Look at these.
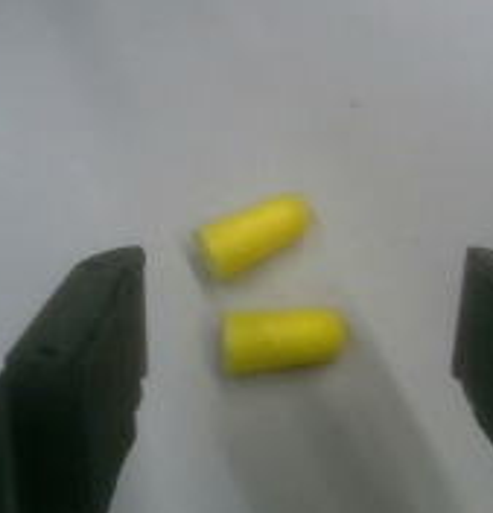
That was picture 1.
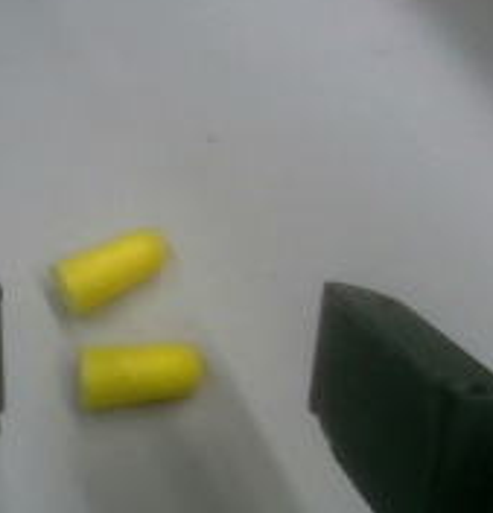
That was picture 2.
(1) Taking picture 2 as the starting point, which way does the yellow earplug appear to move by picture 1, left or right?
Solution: Right.
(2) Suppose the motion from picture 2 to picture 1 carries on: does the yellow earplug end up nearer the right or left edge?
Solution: Right.
